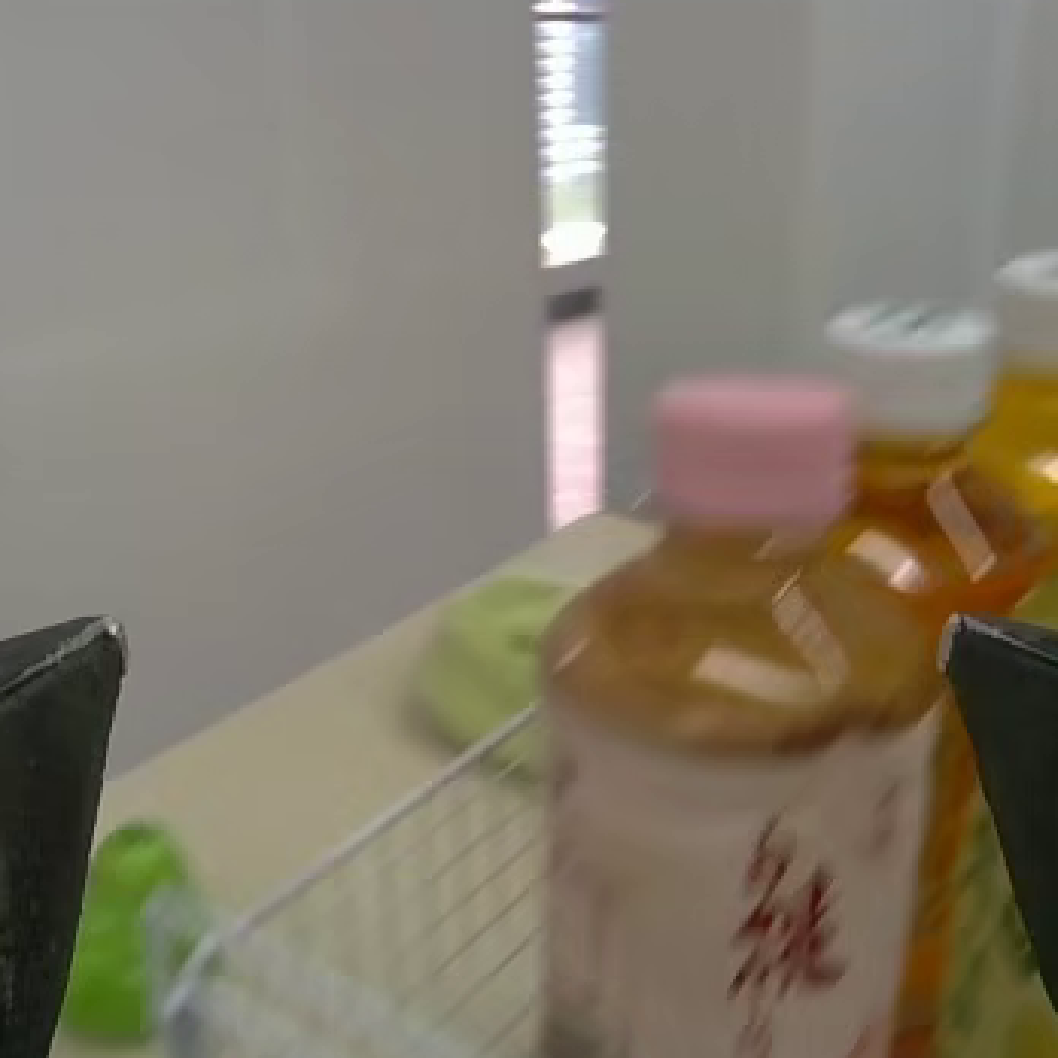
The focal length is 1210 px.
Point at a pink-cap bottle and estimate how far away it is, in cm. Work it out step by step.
Pixel: (746, 691)
Opposite edges: (552, 782), (923, 827)
Apparent size = sqrt((923 - 552)^2 + (827 - 782)^2) = 374 px
Physical size: about 6.3 cm
Distance = focal length * physical size / apparent size = 1210 * 6.3 / 374 = 20.4 cm
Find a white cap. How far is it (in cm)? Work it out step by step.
Pixel: (913, 363)
Opposite edges: (837, 370), (992, 370)
Apparent size = 992 - 837 = 155 px
Physical size: about 2.8 cm
Distance = focal length * physical size / apparent size = 1210 * 2.8 / 155 = 21.9 cm
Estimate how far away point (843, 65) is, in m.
0.886
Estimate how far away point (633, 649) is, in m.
0.201
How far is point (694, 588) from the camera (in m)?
0.203
